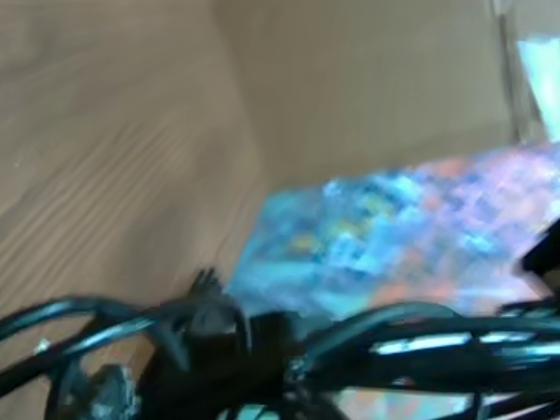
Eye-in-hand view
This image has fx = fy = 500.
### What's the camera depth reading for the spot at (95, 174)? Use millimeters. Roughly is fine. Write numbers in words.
four hundred thirty-nine millimetres

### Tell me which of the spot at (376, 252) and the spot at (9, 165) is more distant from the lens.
the spot at (376, 252)

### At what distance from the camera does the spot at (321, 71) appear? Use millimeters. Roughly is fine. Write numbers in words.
eight hundred ninety millimetres

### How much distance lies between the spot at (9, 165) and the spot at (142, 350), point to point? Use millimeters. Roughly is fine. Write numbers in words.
two hundred seventeen millimetres

